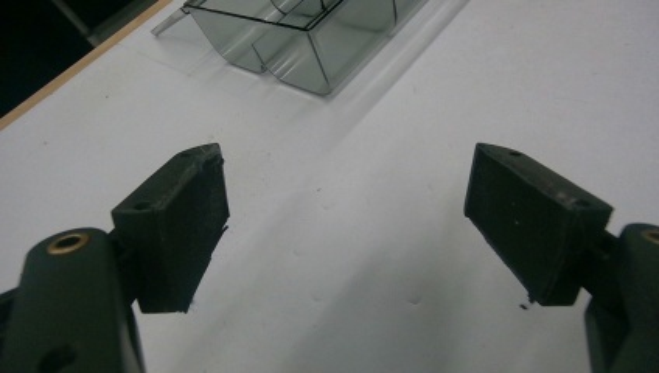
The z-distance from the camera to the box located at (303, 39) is 15.8cm.
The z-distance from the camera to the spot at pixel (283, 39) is 17.1cm.
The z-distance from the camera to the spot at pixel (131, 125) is 24.2cm.
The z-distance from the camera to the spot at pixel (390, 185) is 14.7cm.
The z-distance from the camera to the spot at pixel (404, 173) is 14.8cm.
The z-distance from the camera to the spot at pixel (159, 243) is 7.0cm.
